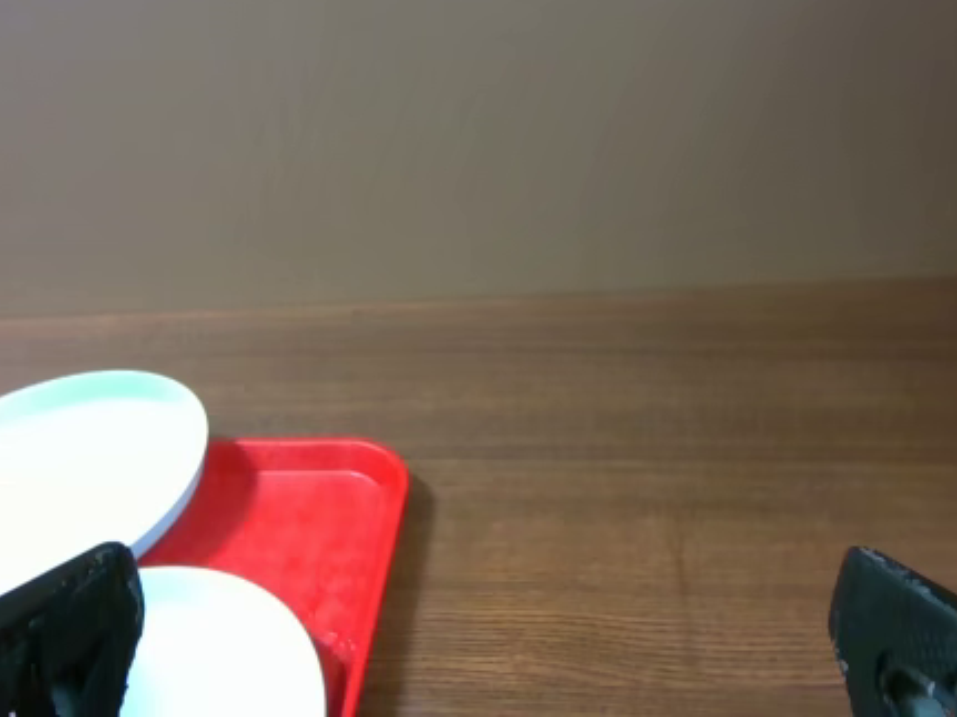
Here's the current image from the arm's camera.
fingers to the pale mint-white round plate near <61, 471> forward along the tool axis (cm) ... 26.7
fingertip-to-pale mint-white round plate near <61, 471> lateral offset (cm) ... left by 24.9
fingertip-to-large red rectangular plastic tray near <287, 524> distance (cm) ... 30.8
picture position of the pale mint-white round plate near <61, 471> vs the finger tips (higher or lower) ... higher
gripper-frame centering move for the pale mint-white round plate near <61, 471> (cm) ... left by 24.9 / down by 18.5
